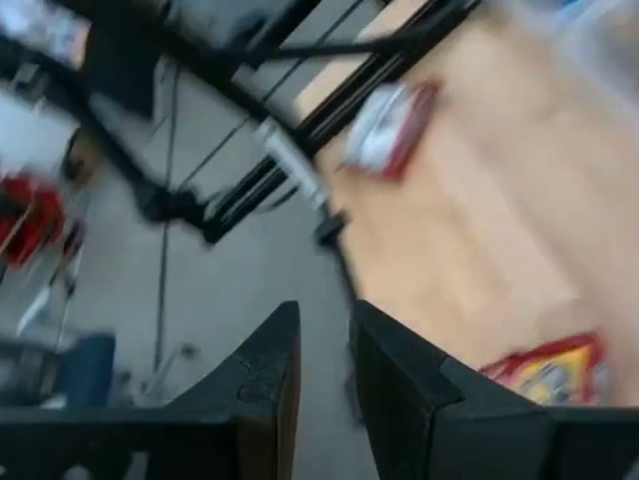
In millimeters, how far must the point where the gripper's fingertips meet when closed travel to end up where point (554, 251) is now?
356

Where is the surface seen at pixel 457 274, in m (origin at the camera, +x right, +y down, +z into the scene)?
(0.141, 0.035, 0.454)

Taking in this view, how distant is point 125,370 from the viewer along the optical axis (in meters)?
2.585

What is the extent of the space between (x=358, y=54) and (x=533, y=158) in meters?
0.288

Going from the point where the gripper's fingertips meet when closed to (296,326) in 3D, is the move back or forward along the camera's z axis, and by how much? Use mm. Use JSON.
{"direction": "back", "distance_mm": 20}

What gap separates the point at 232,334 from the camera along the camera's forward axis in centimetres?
201.5

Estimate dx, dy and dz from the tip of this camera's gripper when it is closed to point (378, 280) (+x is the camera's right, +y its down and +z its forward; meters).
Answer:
(0.067, 0.029, 0.409)

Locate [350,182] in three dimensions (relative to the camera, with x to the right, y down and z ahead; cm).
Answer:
(4.4, -8.3, 62.6)

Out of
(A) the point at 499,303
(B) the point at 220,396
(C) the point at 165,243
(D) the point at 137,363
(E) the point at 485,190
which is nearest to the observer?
(B) the point at 220,396

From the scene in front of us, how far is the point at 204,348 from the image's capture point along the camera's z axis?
2116mm

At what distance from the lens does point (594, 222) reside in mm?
388

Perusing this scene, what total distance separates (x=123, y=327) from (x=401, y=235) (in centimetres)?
279.8

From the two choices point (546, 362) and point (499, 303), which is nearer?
point (546, 362)

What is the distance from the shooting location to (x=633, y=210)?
372 mm

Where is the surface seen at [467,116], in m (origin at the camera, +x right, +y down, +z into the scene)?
(0.177, -0.148, 0.531)

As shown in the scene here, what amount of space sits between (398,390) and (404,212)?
471mm

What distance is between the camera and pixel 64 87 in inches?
25.30

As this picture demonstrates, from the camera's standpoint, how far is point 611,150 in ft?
1.324

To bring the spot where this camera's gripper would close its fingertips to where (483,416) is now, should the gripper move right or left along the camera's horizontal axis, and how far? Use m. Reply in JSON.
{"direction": "right", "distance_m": 0.018}

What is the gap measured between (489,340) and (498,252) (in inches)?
3.45

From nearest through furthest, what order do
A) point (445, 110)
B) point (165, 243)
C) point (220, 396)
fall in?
point (220, 396), point (445, 110), point (165, 243)

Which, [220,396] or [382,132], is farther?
[382,132]

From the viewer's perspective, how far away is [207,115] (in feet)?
11.106

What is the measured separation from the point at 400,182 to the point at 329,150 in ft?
0.571

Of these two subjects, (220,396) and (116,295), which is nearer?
(220,396)

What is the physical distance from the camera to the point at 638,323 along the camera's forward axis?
0.338 metres

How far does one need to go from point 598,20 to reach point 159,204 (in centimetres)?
64.2
